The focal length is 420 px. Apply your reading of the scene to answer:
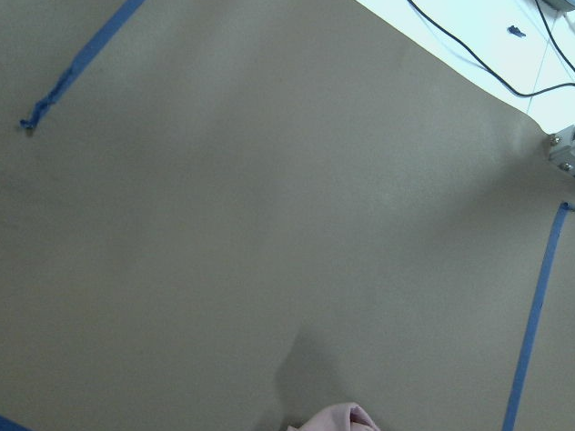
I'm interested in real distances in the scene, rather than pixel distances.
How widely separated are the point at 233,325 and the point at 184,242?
6.4cm

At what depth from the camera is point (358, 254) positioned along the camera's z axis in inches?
12.54

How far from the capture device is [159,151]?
29.3 centimetres

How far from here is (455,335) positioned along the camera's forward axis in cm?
32.5

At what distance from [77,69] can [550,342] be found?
1.382 ft

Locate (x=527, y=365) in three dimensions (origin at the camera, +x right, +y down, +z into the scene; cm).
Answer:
(19.2, 12.0, 33.7)

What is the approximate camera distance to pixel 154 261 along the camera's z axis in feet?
0.896

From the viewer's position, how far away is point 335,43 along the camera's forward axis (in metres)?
0.364

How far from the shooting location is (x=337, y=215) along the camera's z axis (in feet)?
1.055

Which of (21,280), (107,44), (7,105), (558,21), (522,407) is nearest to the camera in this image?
(21,280)

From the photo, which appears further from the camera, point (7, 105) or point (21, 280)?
point (7, 105)

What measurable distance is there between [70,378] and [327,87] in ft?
0.904

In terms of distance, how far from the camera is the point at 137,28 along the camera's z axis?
0.312m

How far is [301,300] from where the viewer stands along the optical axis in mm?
295

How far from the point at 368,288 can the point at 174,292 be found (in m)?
0.140

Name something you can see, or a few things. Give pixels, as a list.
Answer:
- shirt (337, 421)

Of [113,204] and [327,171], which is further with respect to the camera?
[327,171]

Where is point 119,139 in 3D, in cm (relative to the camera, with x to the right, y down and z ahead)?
(-11.4, -5.1, 28.7)
